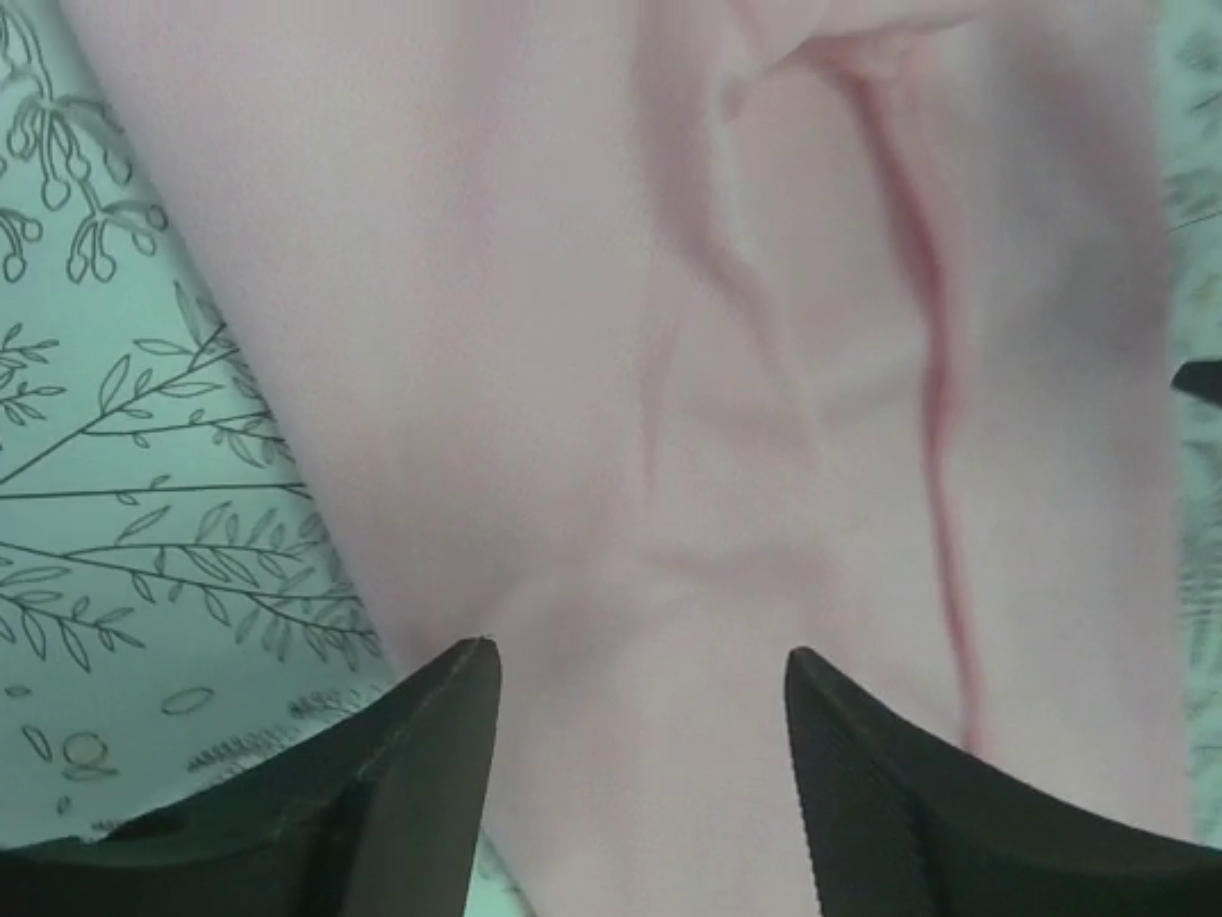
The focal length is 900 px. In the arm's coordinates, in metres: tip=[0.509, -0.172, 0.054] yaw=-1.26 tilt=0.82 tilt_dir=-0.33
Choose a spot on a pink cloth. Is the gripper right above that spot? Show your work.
Pink cloth: pixel (692, 340)
Spot straight below the gripper: (540, 608)
Gap right in the image ≈ 0.035 m
Gap up in the image ≈ 0.052 m
Image right, in the arm's axes = (cos(yaw), sin(yaw)) = (cos(-1.26), sin(-1.26)) = (0.306, -0.952)
Image up, in the arm's axes = (-sin(yaw), cos(yaw)) = (0.952, 0.306)
Move = gap right × image right + gap up × image up = 0.035 × (0.306, -0.952) + 0.052 × (0.952, 0.306) = (0.060, -0.017) m
New position = tip + move = (0.509, -0.172) + (0.060, -0.017) = (0.569, -0.189) m
Length of the move = √(0.060² + (-0.017)²) = 0.062 m
Lined up (within 0.02 m)? 0.062 ≥ 0.02, so no
